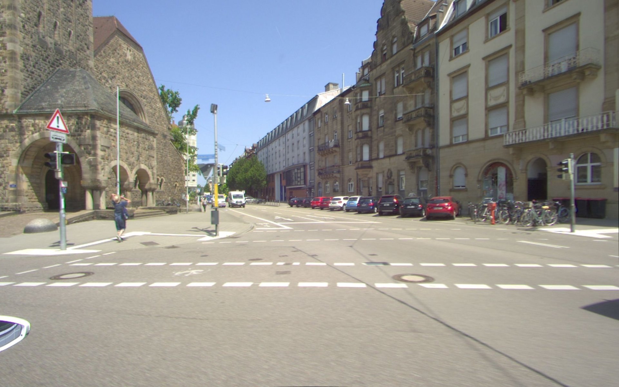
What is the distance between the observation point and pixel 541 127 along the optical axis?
20.3 meters

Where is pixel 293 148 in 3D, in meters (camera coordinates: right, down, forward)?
(-3.63, -10.70, 69.58)

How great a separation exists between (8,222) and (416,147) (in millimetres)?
31735

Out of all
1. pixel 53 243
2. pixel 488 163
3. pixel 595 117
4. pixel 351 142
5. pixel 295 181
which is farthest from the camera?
pixel 295 181

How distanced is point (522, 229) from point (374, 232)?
7.37 m

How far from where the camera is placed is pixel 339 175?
46.7 meters

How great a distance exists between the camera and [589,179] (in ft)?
59.4

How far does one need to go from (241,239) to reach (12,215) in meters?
17.2

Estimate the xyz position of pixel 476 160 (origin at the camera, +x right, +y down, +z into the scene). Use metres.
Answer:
(13.13, -2.96, 24.98)

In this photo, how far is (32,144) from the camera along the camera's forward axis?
20537 millimetres

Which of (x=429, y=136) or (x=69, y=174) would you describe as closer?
(x=69, y=174)

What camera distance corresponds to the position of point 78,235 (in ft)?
46.0

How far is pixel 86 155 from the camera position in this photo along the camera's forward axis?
66.5 feet

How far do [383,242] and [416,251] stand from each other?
6.96 feet

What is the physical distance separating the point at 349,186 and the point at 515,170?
25.2m

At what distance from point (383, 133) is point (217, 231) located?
27134 mm

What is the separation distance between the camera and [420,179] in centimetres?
3133

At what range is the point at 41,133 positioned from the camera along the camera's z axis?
20.4 metres

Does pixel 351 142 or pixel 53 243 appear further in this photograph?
pixel 351 142

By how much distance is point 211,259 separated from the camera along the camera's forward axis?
8.66 meters

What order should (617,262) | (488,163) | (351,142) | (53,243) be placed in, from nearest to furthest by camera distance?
(617,262) → (53,243) → (488,163) → (351,142)

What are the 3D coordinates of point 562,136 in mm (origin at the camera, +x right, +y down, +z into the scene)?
(14641, -3528, 18381)
